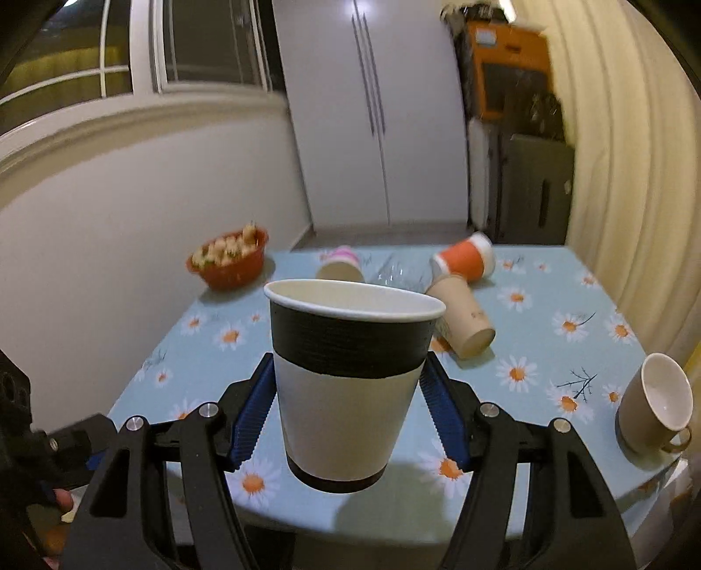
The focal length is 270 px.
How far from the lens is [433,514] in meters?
0.154

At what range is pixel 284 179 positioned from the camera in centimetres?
140.3

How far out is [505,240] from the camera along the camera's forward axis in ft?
3.487

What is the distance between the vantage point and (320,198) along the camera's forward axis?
1.638 metres

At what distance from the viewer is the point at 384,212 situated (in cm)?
161.5

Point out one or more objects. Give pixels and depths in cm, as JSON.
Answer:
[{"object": "counter", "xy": [547, 350], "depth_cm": 26.2}, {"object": "black-banded white paper cup", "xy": [350, 377], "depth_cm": 8.1}]

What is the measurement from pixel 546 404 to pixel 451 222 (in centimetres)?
152.2

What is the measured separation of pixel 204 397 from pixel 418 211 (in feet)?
5.076

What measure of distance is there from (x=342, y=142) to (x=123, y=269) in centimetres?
132.5

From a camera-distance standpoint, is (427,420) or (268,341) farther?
(268,341)

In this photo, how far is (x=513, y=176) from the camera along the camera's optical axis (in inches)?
34.91

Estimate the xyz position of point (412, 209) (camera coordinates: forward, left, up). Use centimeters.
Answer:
(156.7, -39.9, 50.0)

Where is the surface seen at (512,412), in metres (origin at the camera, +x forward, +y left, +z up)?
(0.215, -0.168, -0.122)

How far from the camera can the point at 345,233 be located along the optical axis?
174.7cm

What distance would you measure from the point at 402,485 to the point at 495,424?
173 mm

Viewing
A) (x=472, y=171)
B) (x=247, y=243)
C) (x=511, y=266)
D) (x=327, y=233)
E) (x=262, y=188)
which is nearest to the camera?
(x=511, y=266)

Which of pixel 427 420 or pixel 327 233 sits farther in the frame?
pixel 327 233

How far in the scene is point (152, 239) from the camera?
617 mm
